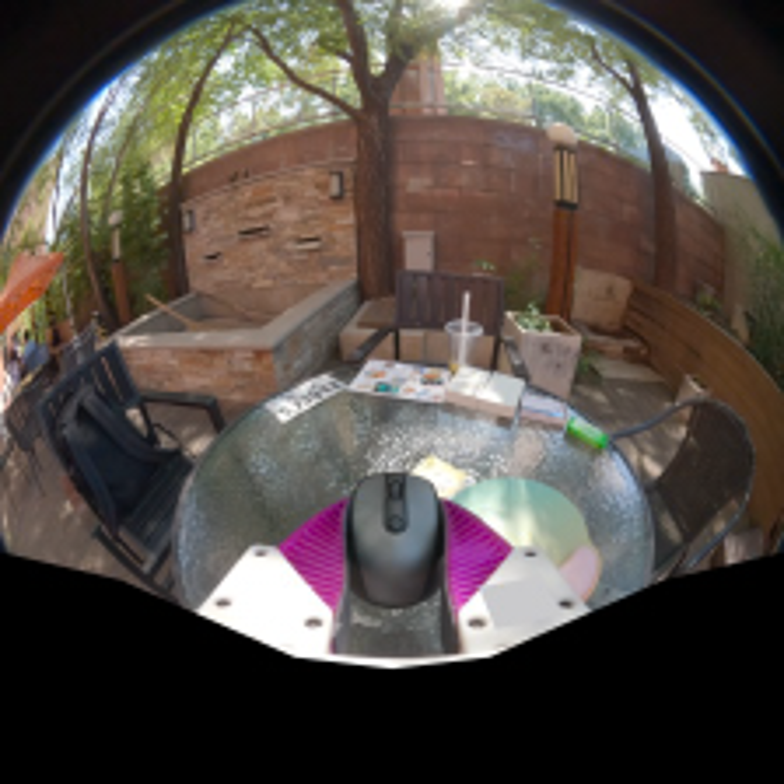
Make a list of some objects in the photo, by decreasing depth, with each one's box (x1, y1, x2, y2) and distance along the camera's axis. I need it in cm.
wooden lamp post: [546, 122, 578, 318]; 180.4 cm
stone planter: [504, 312, 581, 399]; 173.1 cm
black metal chair: [350, 270, 528, 382]; 131.6 cm
clear plastic cup: [444, 318, 483, 374]; 67.4 cm
white book: [444, 368, 490, 410]; 64.2 cm
white book: [476, 371, 525, 416]; 59.9 cm
green plastic bottle: [567, 416, 609, 452]; 51.2 cm
yellow packet: [413, 455, 469, 497]; 44.8 cm
green round placemat: [452, 480, 592, 567]; 38.1 cm

